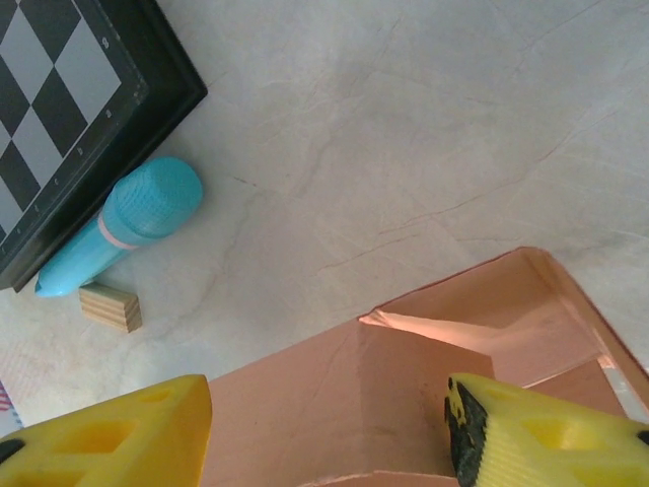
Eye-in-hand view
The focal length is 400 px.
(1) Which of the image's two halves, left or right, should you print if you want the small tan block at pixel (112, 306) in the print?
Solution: left
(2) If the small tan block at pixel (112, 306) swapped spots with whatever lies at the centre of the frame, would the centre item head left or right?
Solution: left
